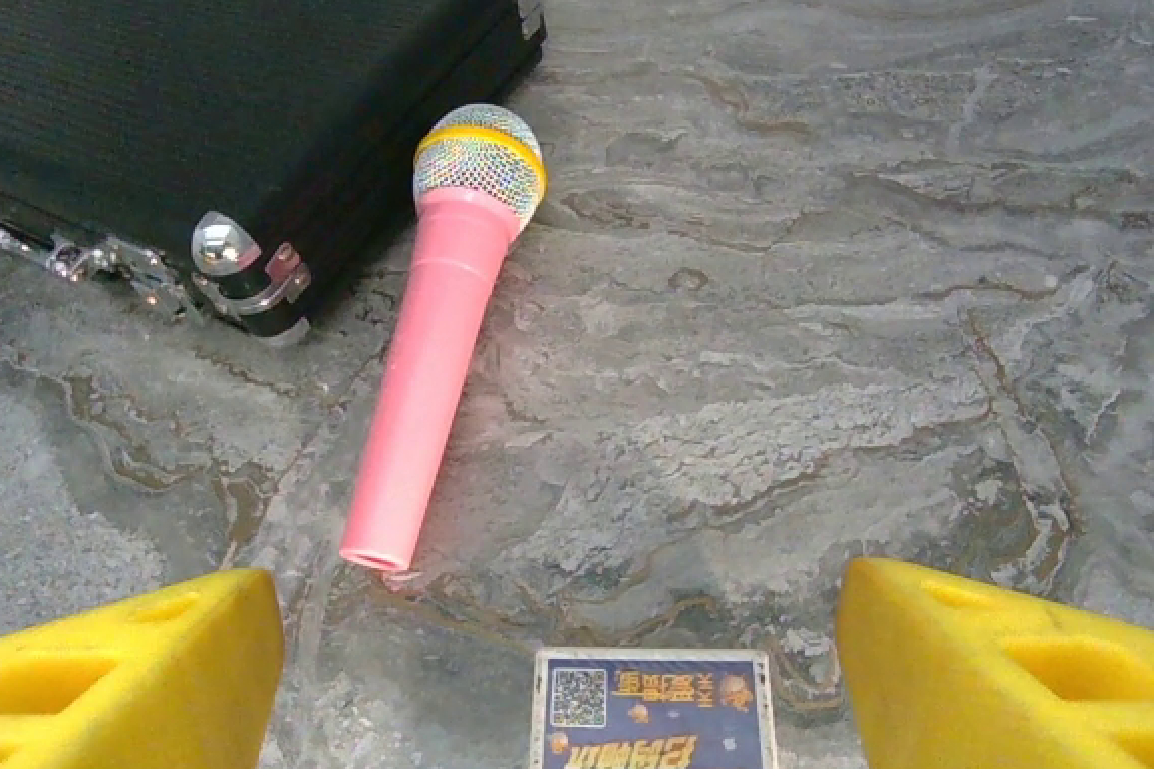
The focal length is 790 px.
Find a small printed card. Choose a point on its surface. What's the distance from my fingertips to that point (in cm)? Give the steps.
Where the fingertips would meet: pixel (559, 602), depth ≈ 9.3 cm
Small printed card: pixel (655, 717), depth ≈ 19.2 cm
Ahead = object depth - fingertip depth = 19.2 - 9.3 = 9.9 cm
Right of the fingertips ≈ 2.5 cm
Down from the fingertips ≈ 6.6 cm
Total distance = √(ahead² + right² + down²) = √(9.9² + 2.5² + 6.6²) = 12.2 cm
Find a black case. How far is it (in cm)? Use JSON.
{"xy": [165, 25], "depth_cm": 34.4}
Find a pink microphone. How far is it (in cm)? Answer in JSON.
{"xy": [436, 336], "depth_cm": 26.2}
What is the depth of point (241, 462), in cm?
28.0
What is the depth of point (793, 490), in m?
0.241
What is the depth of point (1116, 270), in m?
0.268
